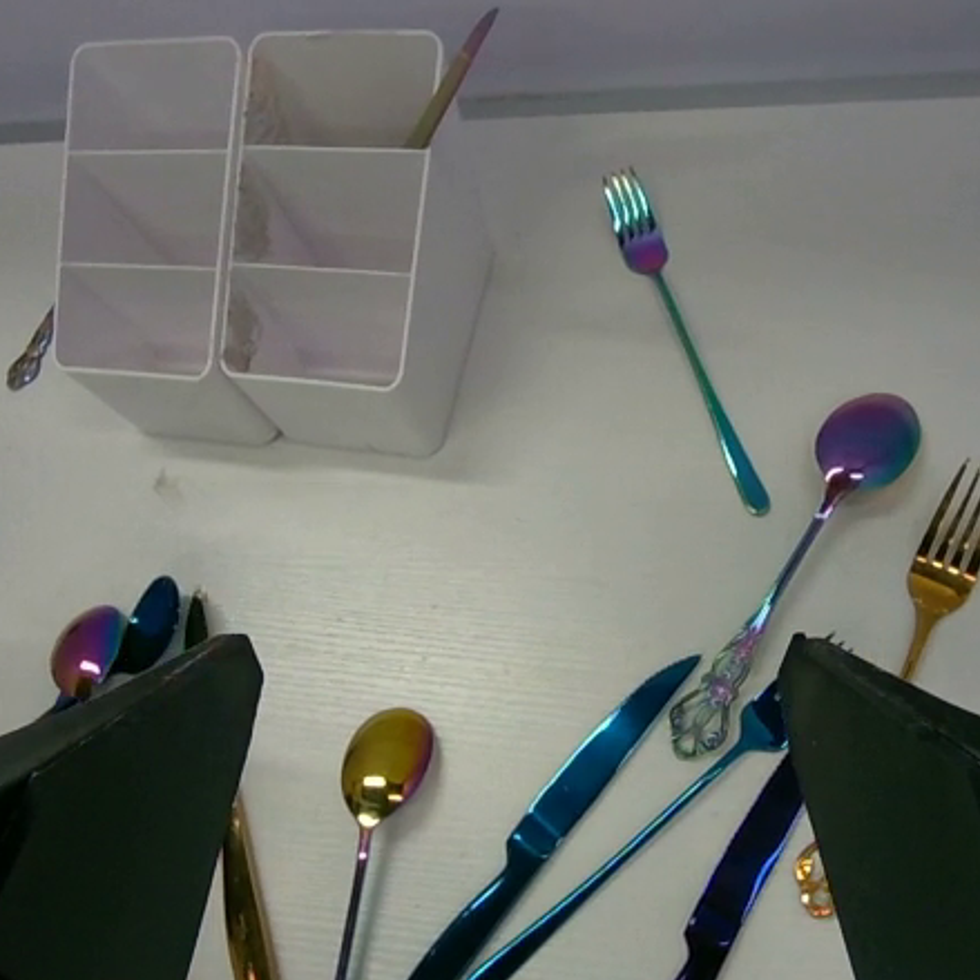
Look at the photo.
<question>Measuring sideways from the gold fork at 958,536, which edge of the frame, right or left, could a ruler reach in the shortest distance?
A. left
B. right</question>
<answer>B. right</answer>
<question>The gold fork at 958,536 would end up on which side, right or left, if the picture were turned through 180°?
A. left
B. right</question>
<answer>A. left</answer>
